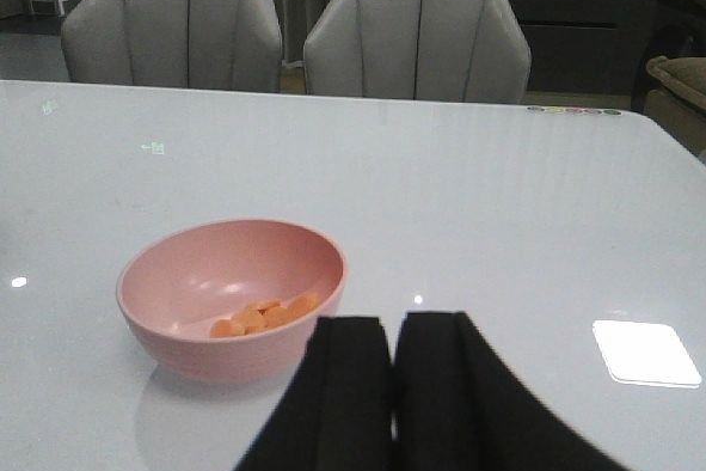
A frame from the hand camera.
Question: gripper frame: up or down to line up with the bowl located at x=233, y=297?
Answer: The gripper should go down.

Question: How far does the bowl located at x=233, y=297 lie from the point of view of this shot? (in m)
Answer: I'd estimate 0.382 m.

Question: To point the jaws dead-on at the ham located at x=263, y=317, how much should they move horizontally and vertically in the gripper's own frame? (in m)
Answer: Move the gripper 0.078 m left and 0.132 m down.

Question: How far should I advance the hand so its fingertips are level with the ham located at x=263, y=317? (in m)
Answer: Close to 0.227 m.

